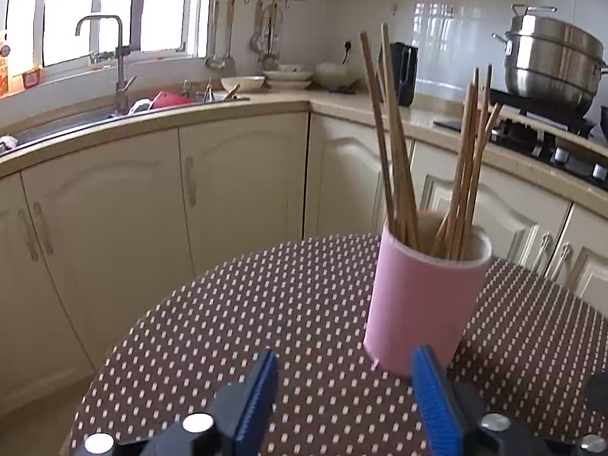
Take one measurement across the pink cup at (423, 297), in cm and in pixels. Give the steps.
Actual size ≈ 7.8 cm
Edge pixels: (373, 289), (475, 307)
Apparent size = sqrt((475 - 373)^2 + (307 - 289)^2) = 104 px
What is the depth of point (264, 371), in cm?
10.4
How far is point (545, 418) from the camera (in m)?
0.237
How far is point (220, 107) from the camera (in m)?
0.826
